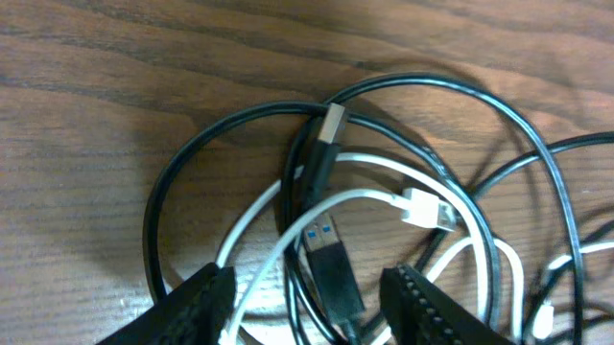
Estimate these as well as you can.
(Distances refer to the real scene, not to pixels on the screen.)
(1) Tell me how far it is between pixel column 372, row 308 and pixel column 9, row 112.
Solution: 14.7 centimetres
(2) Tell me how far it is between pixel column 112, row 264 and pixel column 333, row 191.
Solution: 8.3 centimetres
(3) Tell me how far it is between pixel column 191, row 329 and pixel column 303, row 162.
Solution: 6.6 centimetres
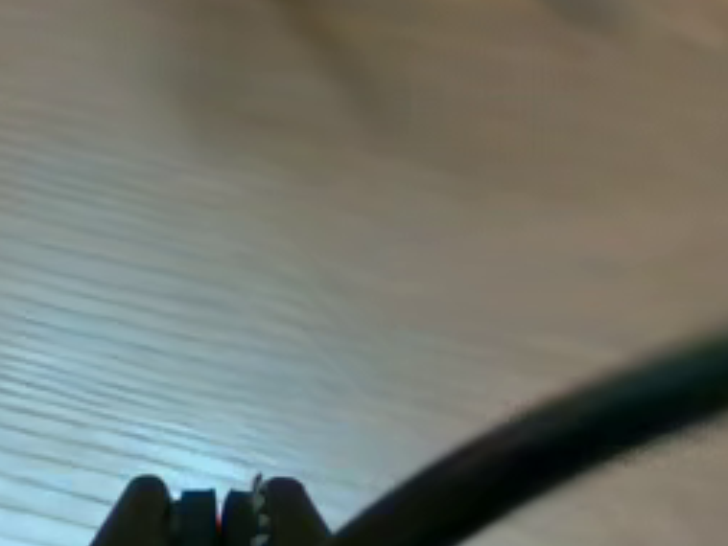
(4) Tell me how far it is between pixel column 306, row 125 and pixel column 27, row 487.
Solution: 11.2 centimetres
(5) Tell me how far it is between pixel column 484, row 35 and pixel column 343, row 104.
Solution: 3.7 centimetres
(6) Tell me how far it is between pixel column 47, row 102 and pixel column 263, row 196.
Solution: 5.6 centimetres
